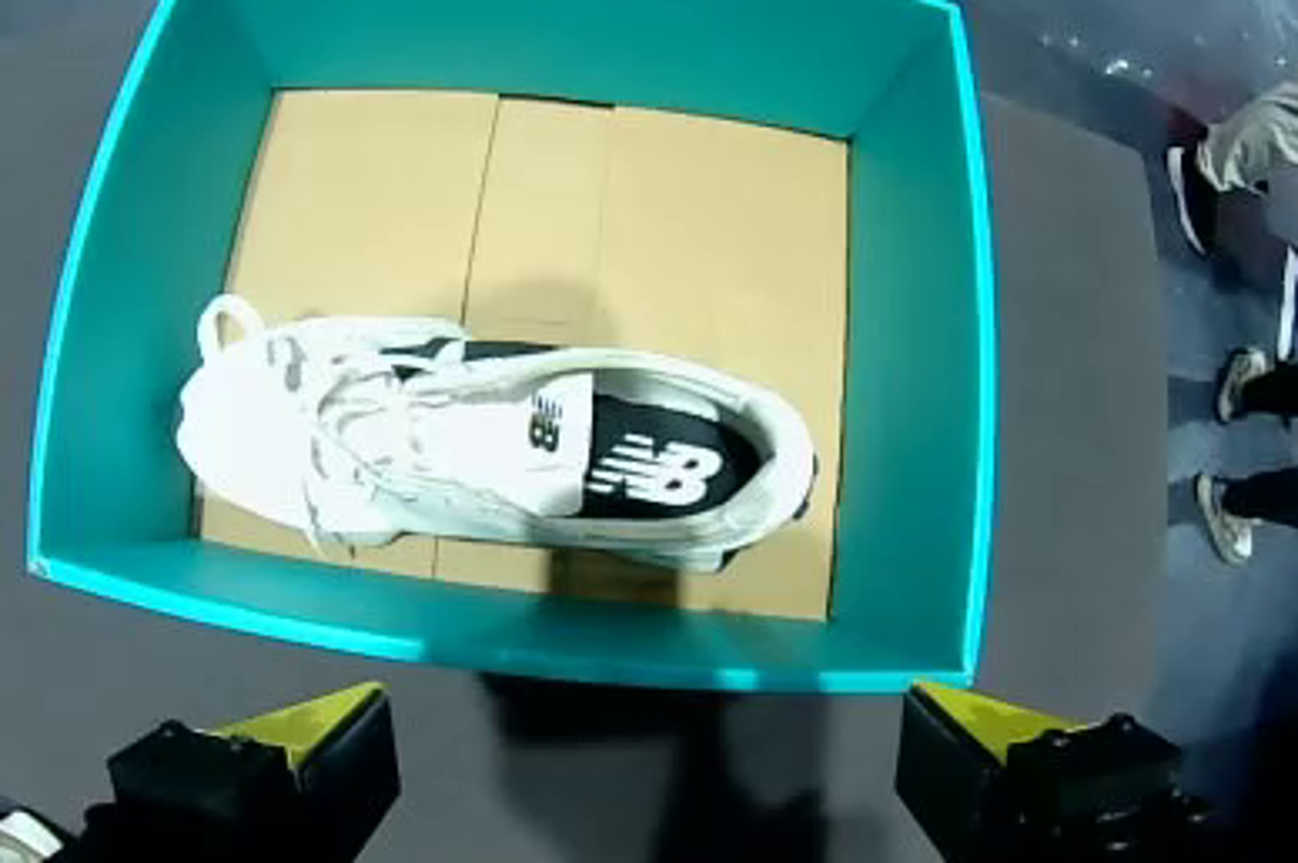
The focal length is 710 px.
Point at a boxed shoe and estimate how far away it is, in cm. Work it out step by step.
Position in the image: (436, 436)
Opposite edges: (486, 540), (506, 351)
Size in pixels = sqrt((506 - 486)**2 + (540 - 351)**2) = 190 px
Physical size ~ 7.3 cm
Distance from the camera = focal length * physical size / size in pixels = 710 * 7.3 / 190 = 27.3 cm
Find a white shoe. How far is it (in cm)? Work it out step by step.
Position in the image: (516, 453)
Opposite edges: (487, 540), (506, 351)
Size in pixels = sqrt((506 - 487)**2 + (540 - 351)**2) = 190 px
Physical size ~ 7.3 cm
Distance from the camera = focal length * physical size / size in pixels = 710 * 7.3 / 190 = 27.3 cm
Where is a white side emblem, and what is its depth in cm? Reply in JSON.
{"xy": [640, 480], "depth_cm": 31.6}
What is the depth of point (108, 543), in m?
0.248
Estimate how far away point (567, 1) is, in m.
0.295
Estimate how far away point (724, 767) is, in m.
0.359
